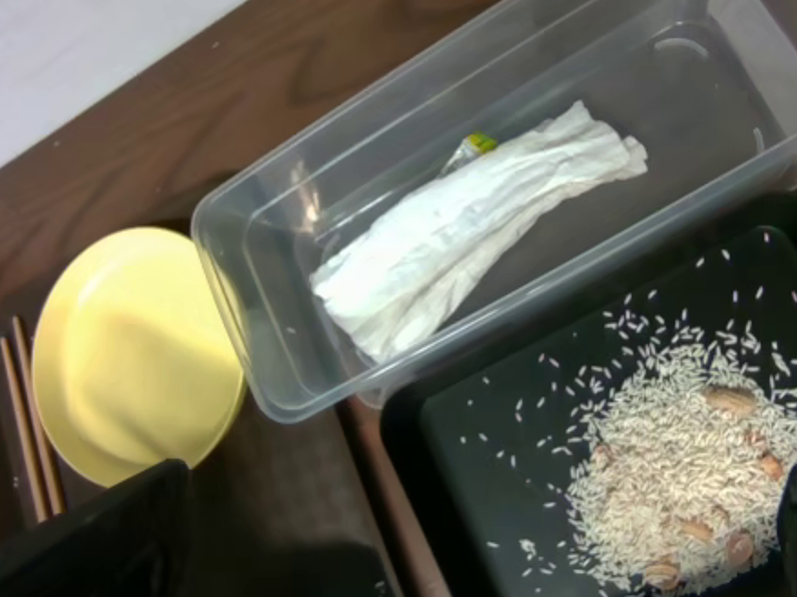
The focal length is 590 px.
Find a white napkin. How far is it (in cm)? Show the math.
Location: (395, 283)
Opposite edges: (340, 325), (605, 123)
Size in pixels = sqrt((605 - 340)^2 + (325 - 123)^2) = 333 px
Actual size: about 19.5 cm
Distance from the camera = focal length * actual size / size in pixels = 590 * 19.5 / 333 = 34.5 cm
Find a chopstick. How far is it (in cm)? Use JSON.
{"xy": [46, 455], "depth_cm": 44.7}
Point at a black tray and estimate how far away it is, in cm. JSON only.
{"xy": [479, 495], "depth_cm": 36.5}
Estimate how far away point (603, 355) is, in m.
0.353
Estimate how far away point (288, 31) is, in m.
0.434
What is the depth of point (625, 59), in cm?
36.1
